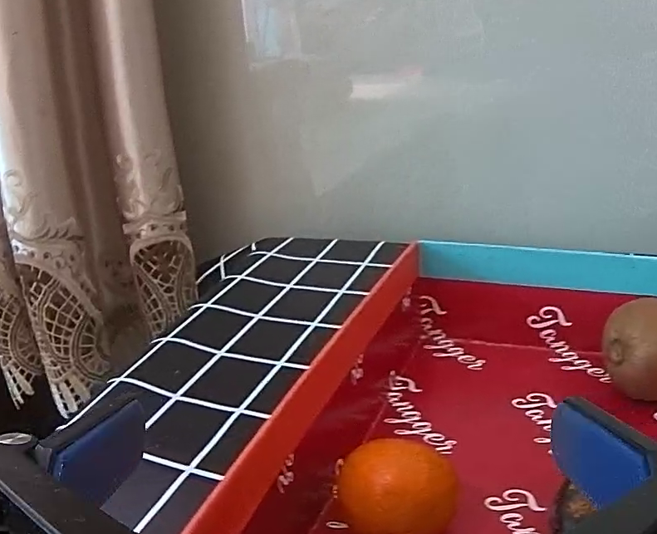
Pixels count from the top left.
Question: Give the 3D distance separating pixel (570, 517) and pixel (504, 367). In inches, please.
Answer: 5.2 inches

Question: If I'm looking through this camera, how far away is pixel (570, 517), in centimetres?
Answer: 18.6 centimetres

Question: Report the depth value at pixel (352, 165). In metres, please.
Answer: 0.542 metres

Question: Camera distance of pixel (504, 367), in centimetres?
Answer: 31.2 centimetres

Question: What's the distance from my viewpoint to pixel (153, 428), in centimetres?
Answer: 29.2 centimetres

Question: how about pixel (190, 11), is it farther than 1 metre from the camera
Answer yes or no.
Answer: no

